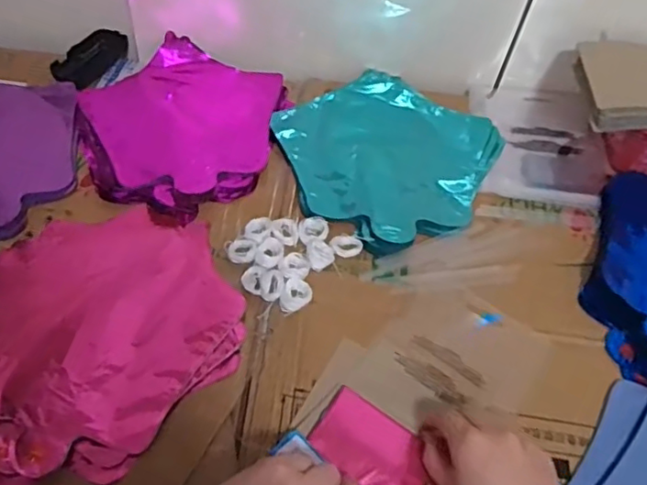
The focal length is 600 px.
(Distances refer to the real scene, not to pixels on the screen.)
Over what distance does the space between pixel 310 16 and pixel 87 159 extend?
0.304m

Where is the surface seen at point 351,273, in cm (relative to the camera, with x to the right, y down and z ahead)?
(2.2, 2.9, 57.3)

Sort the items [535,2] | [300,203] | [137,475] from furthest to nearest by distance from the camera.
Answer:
1. [535,2]
2. [300,203]
3. [137,475]

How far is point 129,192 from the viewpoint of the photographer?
1.955 feet

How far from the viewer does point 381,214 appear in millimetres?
609

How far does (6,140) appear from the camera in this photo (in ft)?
2.075

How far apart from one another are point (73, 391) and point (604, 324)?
45.8 cm

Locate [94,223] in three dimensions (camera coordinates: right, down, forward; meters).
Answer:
(-0.232, -0.019, 0.576)

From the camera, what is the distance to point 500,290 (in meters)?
0.578

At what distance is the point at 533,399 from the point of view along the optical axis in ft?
1.714

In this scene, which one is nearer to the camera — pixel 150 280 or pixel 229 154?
pixel 150 280

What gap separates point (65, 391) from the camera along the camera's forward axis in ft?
1.524

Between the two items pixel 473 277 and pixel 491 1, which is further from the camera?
pixel 491 1

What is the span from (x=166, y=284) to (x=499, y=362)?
0.295 metres

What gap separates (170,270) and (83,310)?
0.086 metres

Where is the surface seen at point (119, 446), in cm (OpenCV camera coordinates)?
(-16.1, 16.0, 45.6)

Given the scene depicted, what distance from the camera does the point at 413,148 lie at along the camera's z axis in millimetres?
678

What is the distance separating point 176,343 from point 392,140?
0.332 m

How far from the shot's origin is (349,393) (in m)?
0.508

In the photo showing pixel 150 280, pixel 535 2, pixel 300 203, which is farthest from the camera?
pixel 535 2

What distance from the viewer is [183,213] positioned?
594 mm

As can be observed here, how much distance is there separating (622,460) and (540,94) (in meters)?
0.438

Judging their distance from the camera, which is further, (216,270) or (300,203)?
(300,203)
